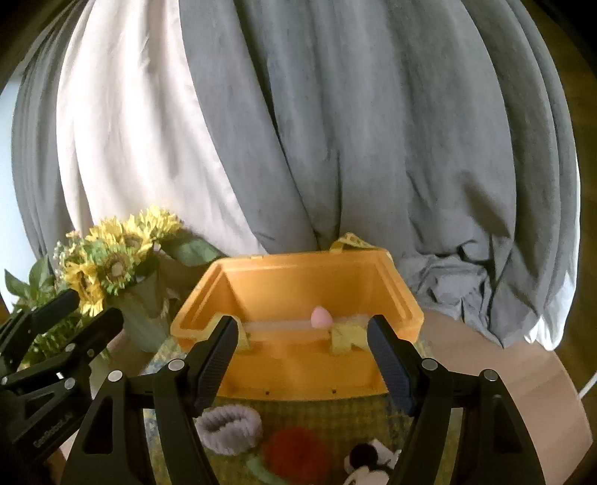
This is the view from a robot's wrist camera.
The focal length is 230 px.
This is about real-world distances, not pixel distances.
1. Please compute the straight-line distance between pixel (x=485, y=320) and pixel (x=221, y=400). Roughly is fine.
roughly 49 cm
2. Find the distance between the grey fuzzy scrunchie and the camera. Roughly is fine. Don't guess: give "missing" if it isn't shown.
roughly 20 cm
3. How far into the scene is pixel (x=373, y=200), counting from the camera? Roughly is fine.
roughly 34 cm
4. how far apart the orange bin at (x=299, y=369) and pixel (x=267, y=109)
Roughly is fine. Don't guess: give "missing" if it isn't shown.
roughly 36 cm
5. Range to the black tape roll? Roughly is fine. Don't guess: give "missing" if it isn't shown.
missing
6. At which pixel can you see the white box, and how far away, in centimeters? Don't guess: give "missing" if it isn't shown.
missing
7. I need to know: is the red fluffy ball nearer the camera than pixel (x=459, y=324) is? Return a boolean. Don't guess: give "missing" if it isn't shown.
true
